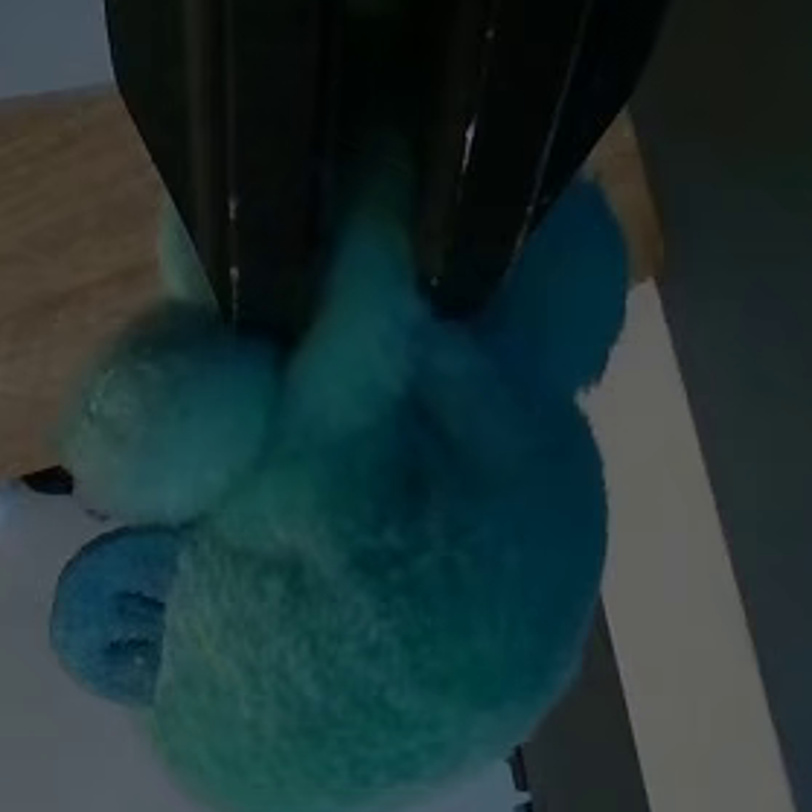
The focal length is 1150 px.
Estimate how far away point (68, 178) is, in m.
0.378
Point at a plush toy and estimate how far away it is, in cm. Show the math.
Location: (339, 600)
Opposite edges: (168, 298), (603, 523)
Apparent span = sqrt((603 - 168)^2 + (523 - 298)^2) = 490 px
Actual span: about 4.4 cm
Depth = focal length * actual span / apparent span = 1150 * 4.4 / 490 = 10.3 cm
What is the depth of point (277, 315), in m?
0.091
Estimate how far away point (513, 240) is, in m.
0.085
